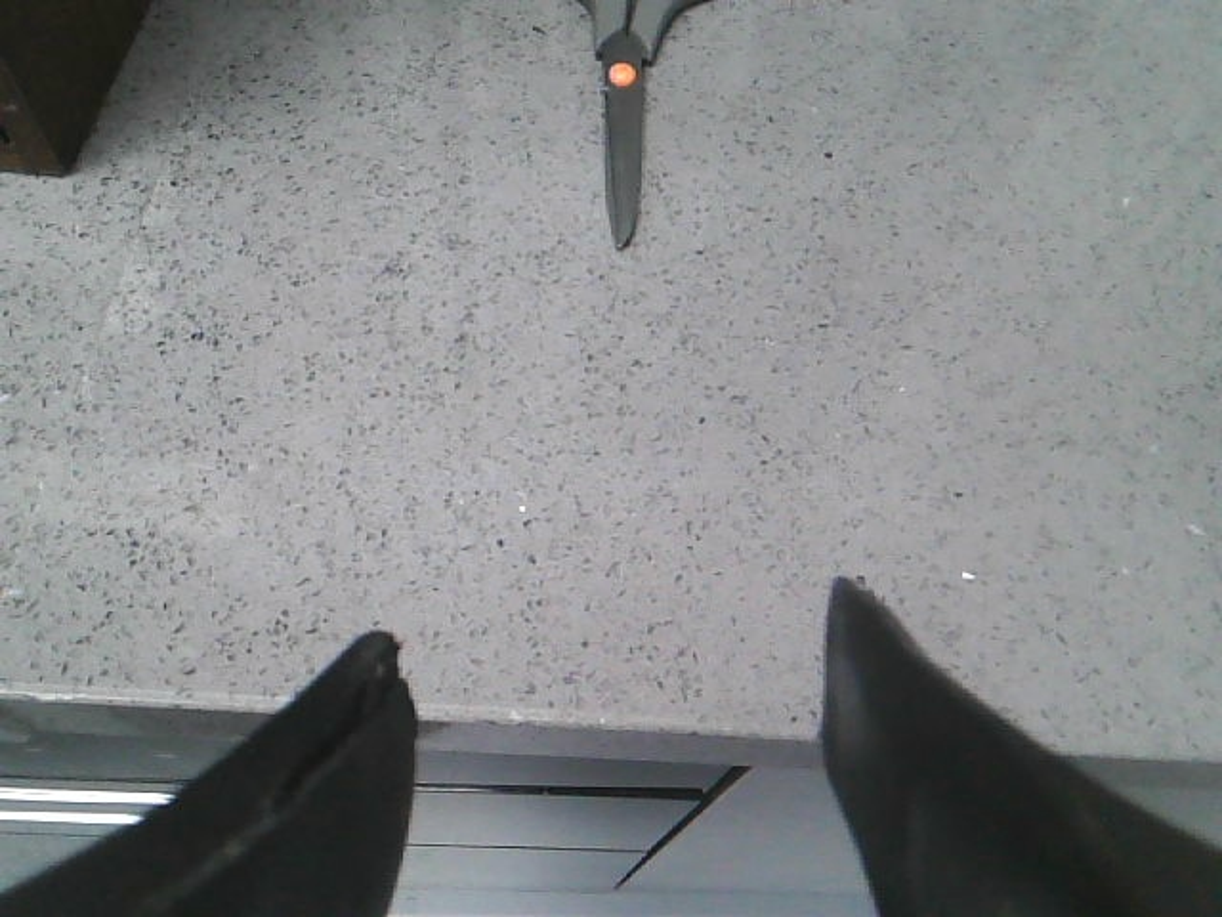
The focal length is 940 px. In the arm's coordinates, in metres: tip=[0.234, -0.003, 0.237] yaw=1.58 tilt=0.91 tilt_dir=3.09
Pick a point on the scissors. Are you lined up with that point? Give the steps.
Scissors: at (623, 115)
Going straight down, the gripper lands at: (593, 854)
Gap right in the image ≈ 0.012 m
Gap up in the image ≈ 0.250 m
Image right, in the arm's axes = (cos(yaw), sin(yaw)) = (cos(1.58), sin(1.58)) = (-0.009, 1.000)
Image up, in the arm's axes = (-sin(yaw), cos(yaw)) = (-1.000, -0.009)
Move = gap right × image right + gap up × image up = 0.012 × (-0.009, 1.000) + 0.250 × (-1.000, -0.009) = (-0.250, 0.010) m
New position = tip + move = (0.234, -0.003) + (-0.250, 0.010) = (-0.016, 0.007) m
Distance to move = √((-0.250)² + 0.010²) = 0.250 m
Lined up (within 0.02 m)? 0.250 ≥ 0.02, so no
